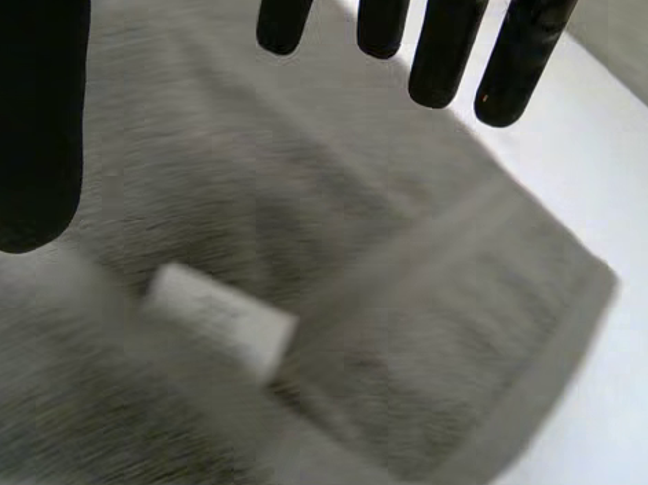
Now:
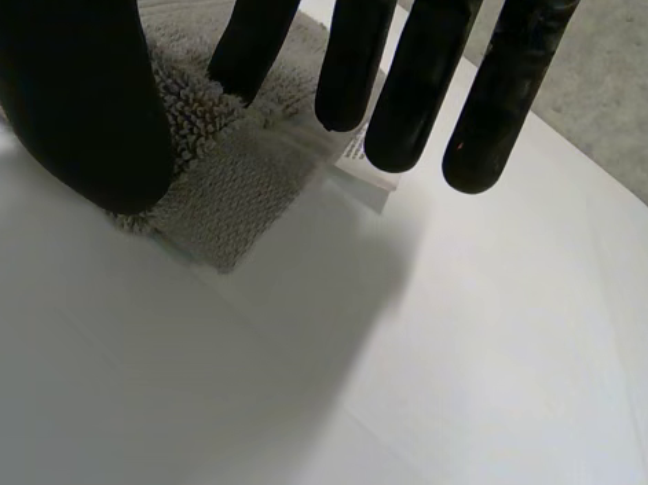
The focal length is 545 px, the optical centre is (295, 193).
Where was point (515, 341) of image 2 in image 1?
out of view
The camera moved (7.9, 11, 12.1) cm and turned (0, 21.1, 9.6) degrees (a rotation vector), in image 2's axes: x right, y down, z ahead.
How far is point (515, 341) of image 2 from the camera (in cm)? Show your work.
Match in image 1: out of view, so can't triangulate
Depth: about 17.9 cm
